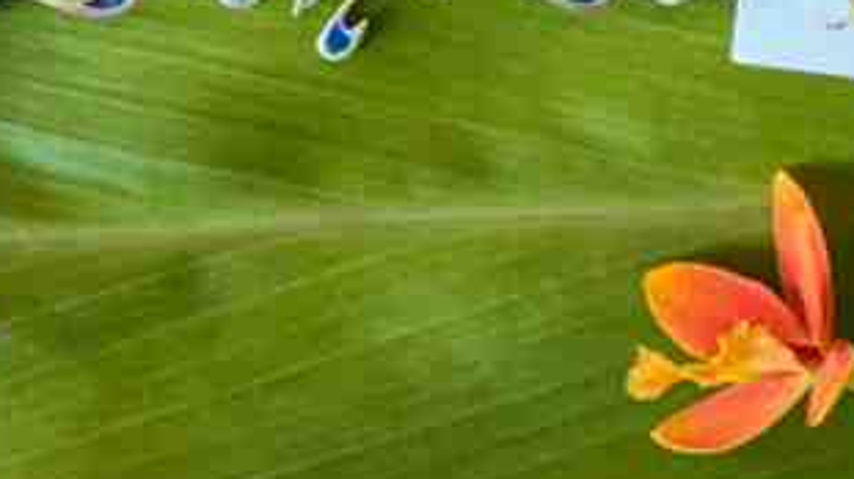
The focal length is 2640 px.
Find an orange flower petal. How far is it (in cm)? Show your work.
Position in the image: (803, 260)
Opposite edges: (783, 174), (822, 348)
Size in the image = √((822 - 783)² + (348 - 174)²) = 178 px
True size ≈ 2.4 cm
Distance from the camera = focal length × true size / size in the image = 2640 × 2.4 / 178 = 35.6 cm
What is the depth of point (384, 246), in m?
0.37
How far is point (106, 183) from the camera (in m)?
0.37
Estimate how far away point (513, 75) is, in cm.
36.7
